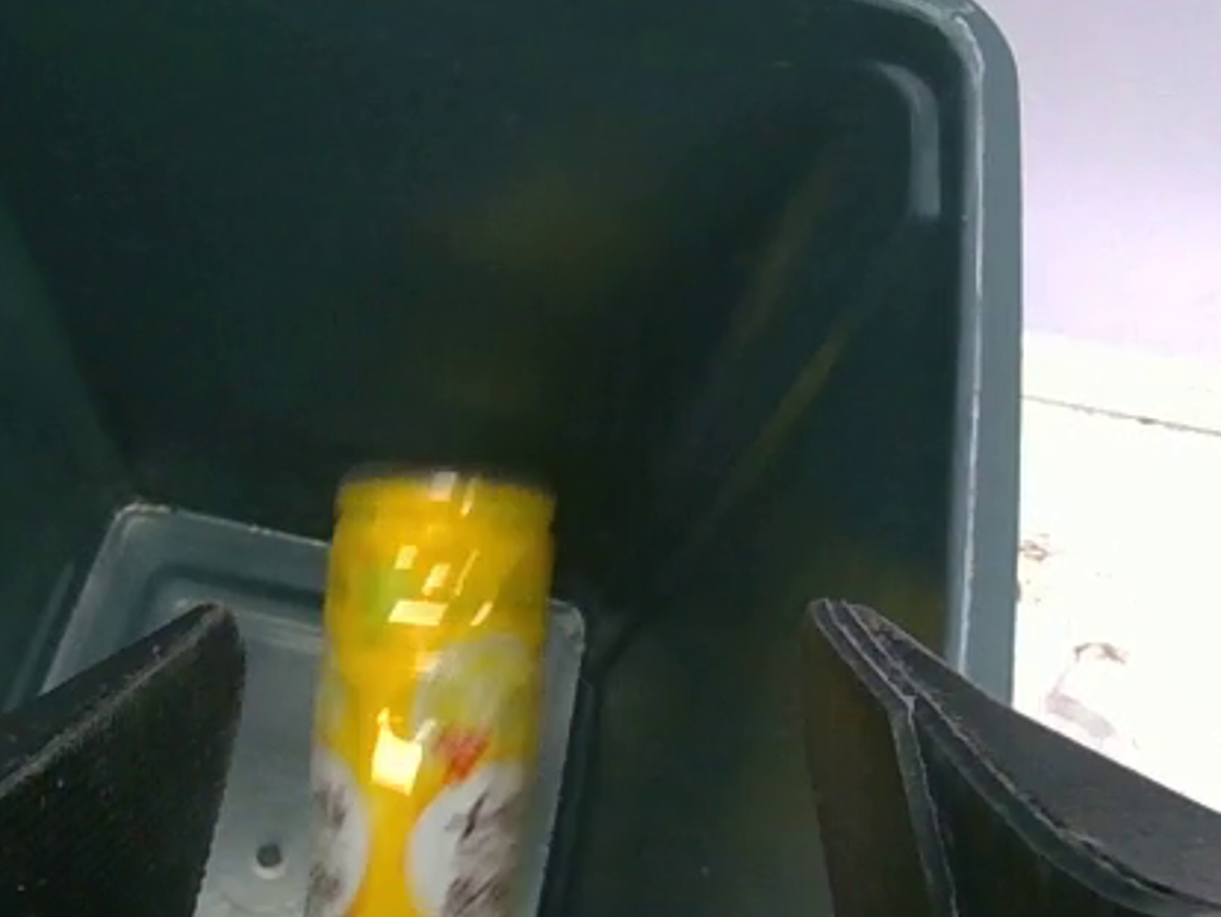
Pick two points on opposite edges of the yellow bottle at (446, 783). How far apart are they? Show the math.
Real span ~ 6.3 cm
Edges: (315, 772), (530, 790)
Span in pixels = sqrt((530 - 315)**2 + (790 - 772)**2) = 216 px
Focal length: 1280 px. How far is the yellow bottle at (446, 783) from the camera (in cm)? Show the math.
Distance from the camera = focal length * real span / span in pixels = 1280 * 6.3 / 216 = 37.3 cm
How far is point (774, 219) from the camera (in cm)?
30.2
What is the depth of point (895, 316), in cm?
25.3
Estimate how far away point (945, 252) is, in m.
0.235
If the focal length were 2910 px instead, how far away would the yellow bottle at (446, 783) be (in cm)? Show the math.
Distance from the camera = focal length * real span / span in pixels = 2910 * 6.3 / 216 = 84.9 cm
